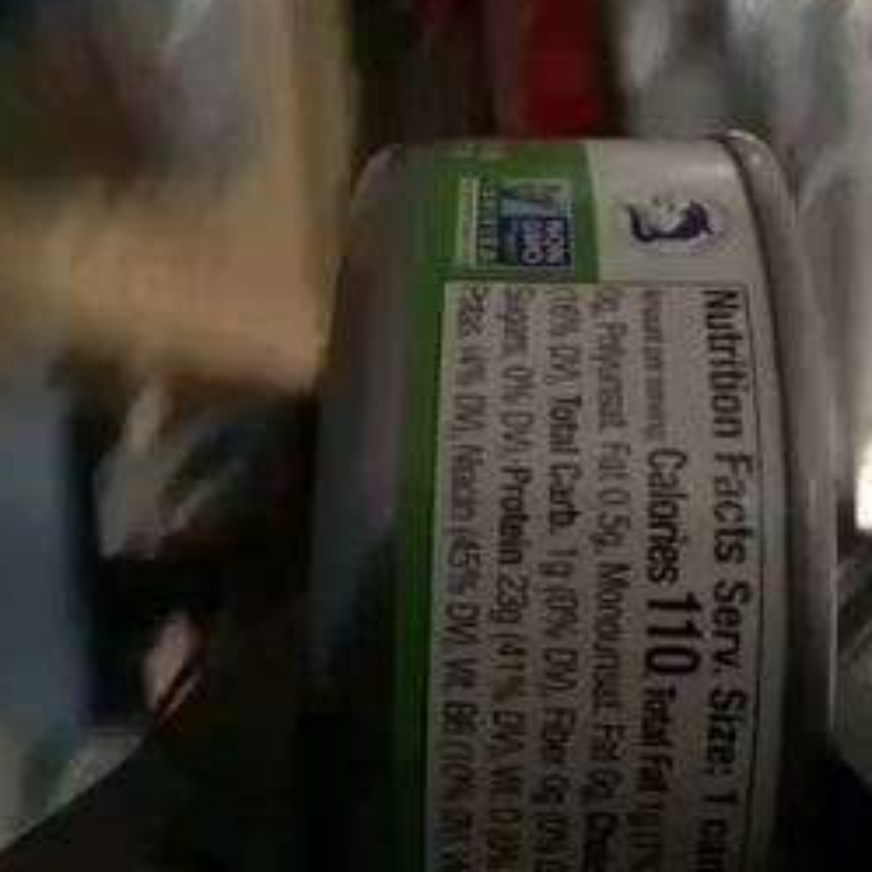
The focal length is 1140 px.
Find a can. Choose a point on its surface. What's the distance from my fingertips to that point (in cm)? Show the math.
Where the fingertips would meet: pixel (518, 646), depth ≈ 11.0 cm
Can: pixel (572, 513), depth ≈ 7.3 cm
Ahead = object depth - fingertip depth = 7.3 - 11.0 = -3.7 cm
Right of the fingertips ≈ 0.0 cm
Down from the fingertips ≈ -1.5 cm
Straight-line distance = √(ahead² + right² + down²) = √((-3.7)² + 0.0² + (-1.5)²) = 4.0 cm
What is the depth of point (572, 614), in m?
0.07
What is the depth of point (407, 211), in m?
0.09
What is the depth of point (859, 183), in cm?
412.1
